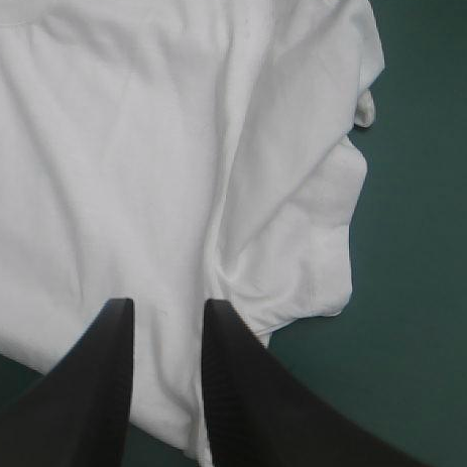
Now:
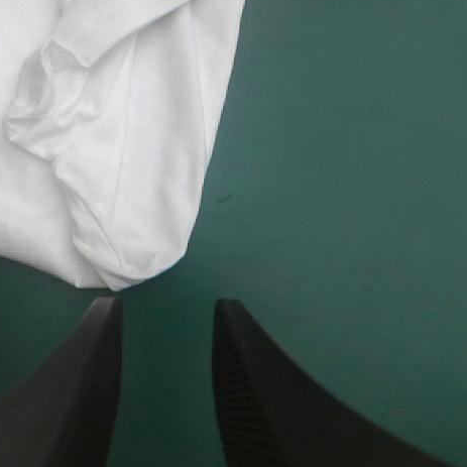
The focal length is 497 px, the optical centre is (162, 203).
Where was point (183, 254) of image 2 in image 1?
hidden
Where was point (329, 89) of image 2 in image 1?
[397, 272]
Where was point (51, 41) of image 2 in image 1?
[148, 215]
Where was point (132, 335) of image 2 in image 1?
out of view
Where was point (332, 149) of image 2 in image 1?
[398, 332]
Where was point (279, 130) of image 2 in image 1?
[346, 307]
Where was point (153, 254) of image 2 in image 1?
hidden
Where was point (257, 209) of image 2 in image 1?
[321, 382]
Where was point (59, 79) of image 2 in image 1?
[151, 245]
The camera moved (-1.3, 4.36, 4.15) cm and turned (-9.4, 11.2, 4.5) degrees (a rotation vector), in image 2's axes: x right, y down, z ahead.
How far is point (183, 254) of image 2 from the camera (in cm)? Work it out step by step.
In image 1: hidden, so can't triangulate
Depth by eye: about 25.3 cm
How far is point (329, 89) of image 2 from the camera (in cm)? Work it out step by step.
In image 1: (397, 272)
Lens distortion: small
Corrected for the turn = (397, 272) rotated by (9.4, -11.2, -4.5) degrees = (287, 174)
Shift in y = 174 - 89 = 85 px
Pixels from centre = 174 - 203 = -29 px
Depth = (focal length * move down - pixels from centre * move ahead) / shift = (497 * 4.36 - (-29) * 4.15) / 85 = (2166.92 - (-120.35)) / 85 = 2287.27 / 85 = 26.9 cm
